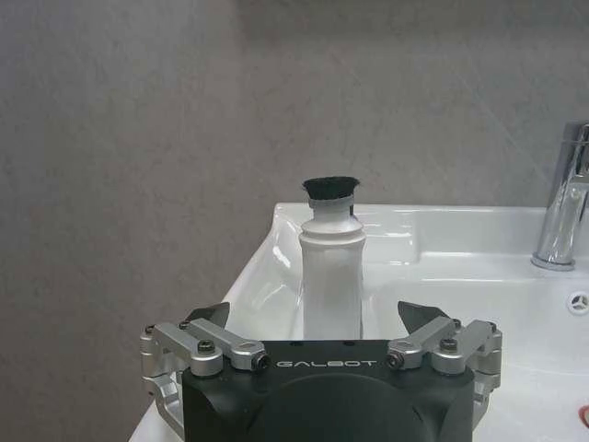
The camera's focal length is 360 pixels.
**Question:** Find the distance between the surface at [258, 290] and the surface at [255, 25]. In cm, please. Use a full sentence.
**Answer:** A straight line from the surface at [258, 290] to the surface at [255, 25] would be 40.2 cm long.

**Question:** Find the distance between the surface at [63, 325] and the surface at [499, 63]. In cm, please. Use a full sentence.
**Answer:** A straight line from the surface at [63, 325] to the surface at [499, 63] would be 86.4 cm long.

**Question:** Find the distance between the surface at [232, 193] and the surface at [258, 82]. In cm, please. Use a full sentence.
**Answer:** A straight line from the surface at [232, 193] to the surface at [258, 82] would be 17.7 cm long.

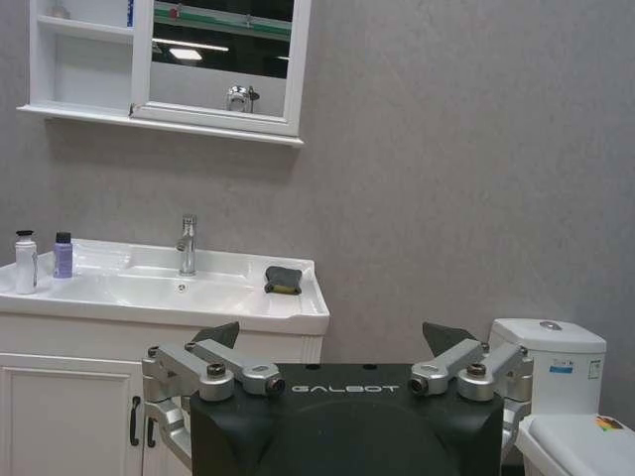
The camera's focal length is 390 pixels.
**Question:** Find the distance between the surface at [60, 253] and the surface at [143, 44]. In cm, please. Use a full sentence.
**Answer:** A straight line from the surface at [60, 253] to the surface at [143, 44] would be 61.6 cm long.

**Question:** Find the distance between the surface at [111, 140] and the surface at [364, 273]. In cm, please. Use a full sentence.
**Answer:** A straight line from the surface at [111, 140] to the surface at [364, 273] would be 92.3 cm long.

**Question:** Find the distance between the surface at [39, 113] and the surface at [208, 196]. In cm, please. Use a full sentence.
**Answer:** A straight line from the surface at [39, 113] to the surface at [208, 196] would be 50.7 cm long.

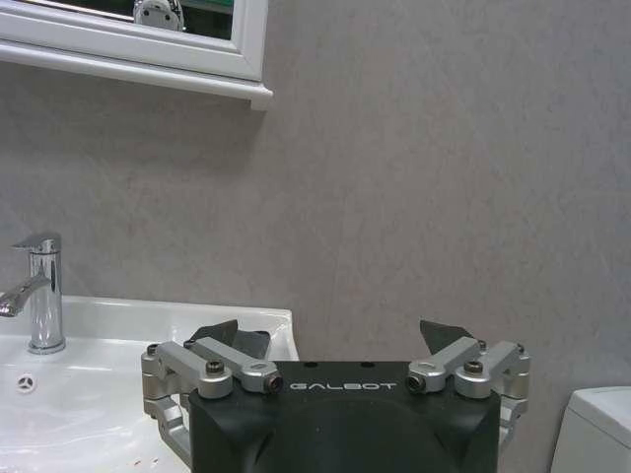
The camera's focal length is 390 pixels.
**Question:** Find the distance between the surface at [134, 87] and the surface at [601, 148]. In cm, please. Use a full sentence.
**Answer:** A straight line from the surface at [134, 87] to the surface at [601, 148] would be 92.7 cm long.

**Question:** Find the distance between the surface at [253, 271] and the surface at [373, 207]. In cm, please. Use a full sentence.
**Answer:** A straight line from the surface at [253, 271] to the surface at [373, 207] would be 26.0 cm long.

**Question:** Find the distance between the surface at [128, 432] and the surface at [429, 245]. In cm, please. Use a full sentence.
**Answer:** A straight line from the surface at [128, 432] to the surface at [429, 245] would be 61.6 cm long.

